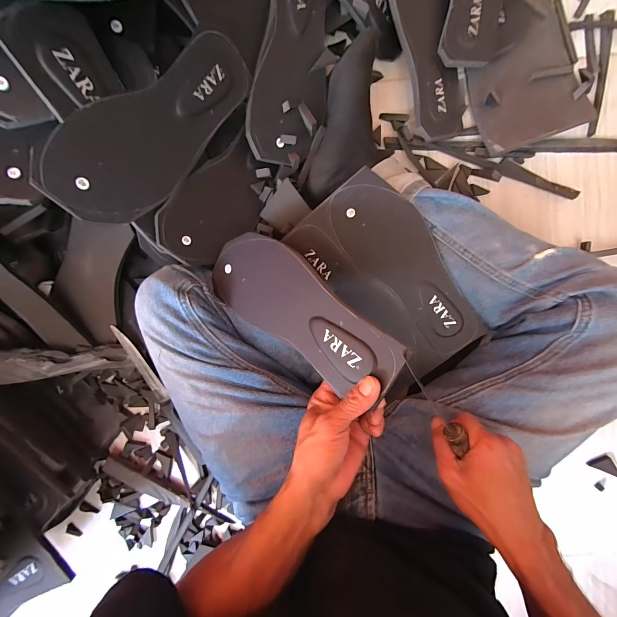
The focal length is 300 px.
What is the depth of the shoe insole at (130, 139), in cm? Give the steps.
Edges: (43, 193), (246, 66)
Actual size ~ 26.4 cm
Apparent size = sqrt((246 - 43)**2 + (193 - 66)**2) = 239 px
Distance = focal length * actual size / apparent size = 300 * 26.4 / 239 = 33.1 cm
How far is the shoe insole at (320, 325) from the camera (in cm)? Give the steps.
Edges: (223, 249), (392, 384)
Actual size ~ 23.2 cm
Apparent size = sqrt((392 - 223)**2 + (384 - 249)**2) = 216 px
Distance = focal length * actual size / apparent size = 300 * 23.2 / 216 = 32.2 cm
